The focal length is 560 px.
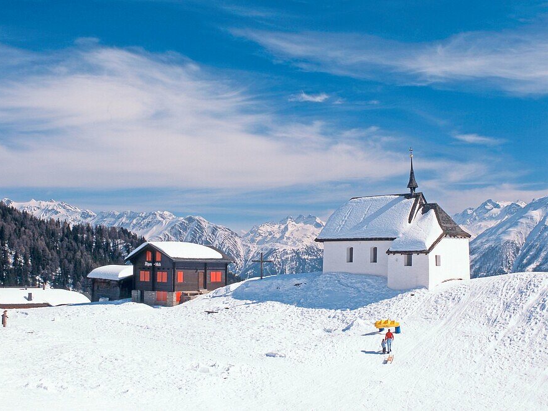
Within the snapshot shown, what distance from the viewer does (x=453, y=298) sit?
4168 centimetres

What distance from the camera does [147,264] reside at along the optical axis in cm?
6108

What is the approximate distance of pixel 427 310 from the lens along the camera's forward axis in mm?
40690

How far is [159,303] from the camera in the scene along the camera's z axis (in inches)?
2317

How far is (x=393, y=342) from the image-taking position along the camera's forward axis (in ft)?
118

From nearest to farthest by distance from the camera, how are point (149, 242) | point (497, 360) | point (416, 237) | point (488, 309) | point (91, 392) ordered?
1. point (91, 392)
2. point (497, 360)
3. point (488, 309)
4. point (416, 237)
5. point (149, 242)

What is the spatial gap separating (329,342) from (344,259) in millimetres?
17921

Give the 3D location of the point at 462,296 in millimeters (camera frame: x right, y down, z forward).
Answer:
(14143, 6819, 41561)

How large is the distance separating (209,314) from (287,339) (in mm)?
11141

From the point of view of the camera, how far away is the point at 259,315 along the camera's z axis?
45.7m

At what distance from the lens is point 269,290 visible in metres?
53.0

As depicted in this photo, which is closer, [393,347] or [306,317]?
[393,347]

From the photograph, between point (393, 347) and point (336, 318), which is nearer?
point (393, 347)

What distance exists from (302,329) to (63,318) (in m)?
22.3

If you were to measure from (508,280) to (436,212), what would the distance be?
432 inches

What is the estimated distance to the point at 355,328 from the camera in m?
39.4

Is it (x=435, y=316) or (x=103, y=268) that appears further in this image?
(x=103, y=268)

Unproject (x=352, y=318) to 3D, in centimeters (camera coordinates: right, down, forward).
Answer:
(590, 845, 4168)

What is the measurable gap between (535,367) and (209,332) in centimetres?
2274

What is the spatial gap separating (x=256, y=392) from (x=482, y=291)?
21635 mm

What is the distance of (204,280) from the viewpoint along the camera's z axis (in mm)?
61654

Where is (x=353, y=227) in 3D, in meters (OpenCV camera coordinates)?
(7.89, 2.22, 55.29)

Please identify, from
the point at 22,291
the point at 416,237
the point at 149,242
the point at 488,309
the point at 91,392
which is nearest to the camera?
the point at 91,392
